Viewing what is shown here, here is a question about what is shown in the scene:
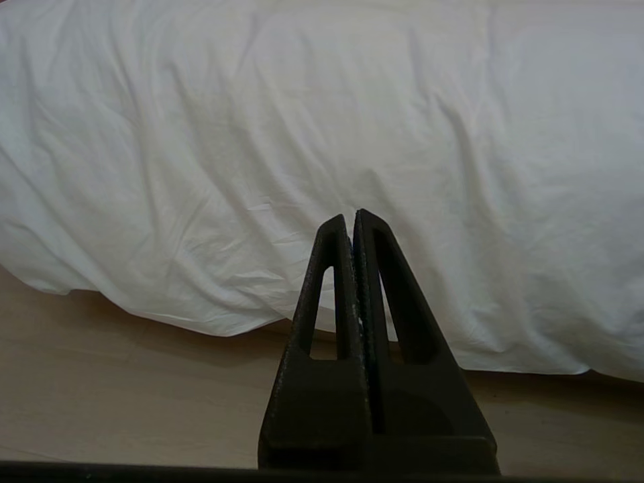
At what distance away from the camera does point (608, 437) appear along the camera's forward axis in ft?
2.459

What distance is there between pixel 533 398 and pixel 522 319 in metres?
0.366

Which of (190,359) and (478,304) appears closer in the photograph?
(478,304)

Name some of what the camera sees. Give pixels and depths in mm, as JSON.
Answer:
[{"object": "floor", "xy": [50, 375], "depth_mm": 828}]

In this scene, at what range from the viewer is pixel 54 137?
56.7cm

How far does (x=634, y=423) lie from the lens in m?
0.765

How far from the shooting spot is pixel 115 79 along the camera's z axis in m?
0.551

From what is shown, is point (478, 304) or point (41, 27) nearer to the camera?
point (478, 304)

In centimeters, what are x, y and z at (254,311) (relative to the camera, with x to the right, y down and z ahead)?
(-9.8, 10.2, 63.4)

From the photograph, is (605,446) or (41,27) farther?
(605,446)

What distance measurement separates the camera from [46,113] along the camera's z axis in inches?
22.19

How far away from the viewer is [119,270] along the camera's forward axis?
1.988 ft

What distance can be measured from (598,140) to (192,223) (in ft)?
1.574

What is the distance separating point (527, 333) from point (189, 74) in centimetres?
52.6

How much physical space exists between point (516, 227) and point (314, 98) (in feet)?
0.884

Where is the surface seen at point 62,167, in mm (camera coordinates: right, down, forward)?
(-345, -98, 573)

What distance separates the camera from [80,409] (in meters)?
0.778

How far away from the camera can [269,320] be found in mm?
651
